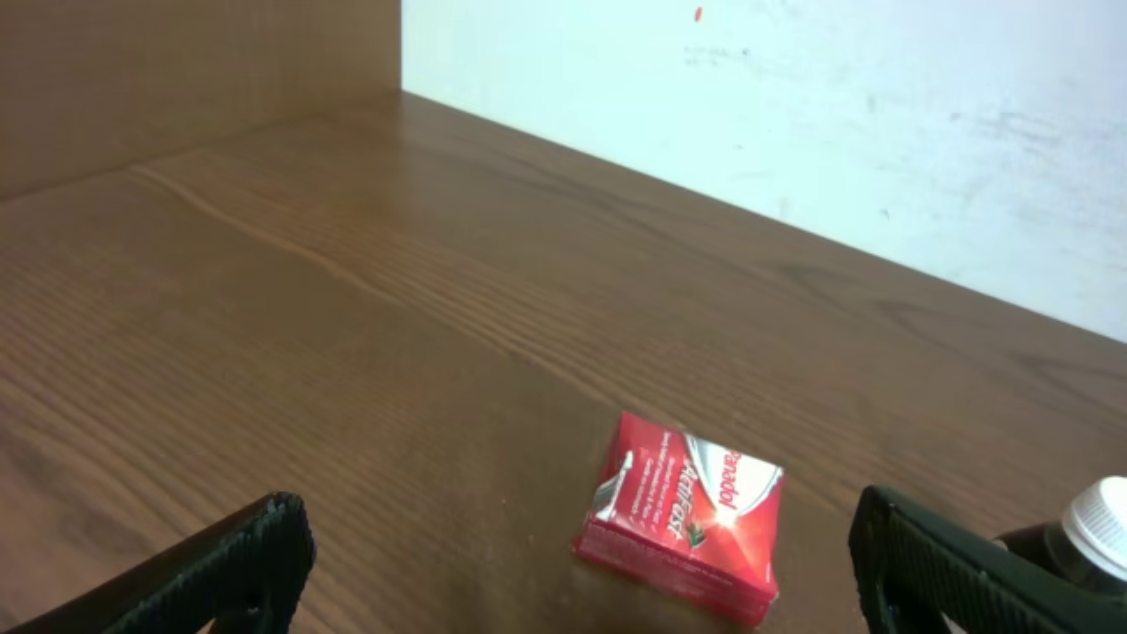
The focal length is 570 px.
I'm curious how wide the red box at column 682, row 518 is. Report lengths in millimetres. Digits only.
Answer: 78
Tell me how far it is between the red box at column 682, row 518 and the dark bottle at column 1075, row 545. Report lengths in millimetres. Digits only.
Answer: 136
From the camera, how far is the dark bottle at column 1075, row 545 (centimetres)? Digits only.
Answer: 19.4
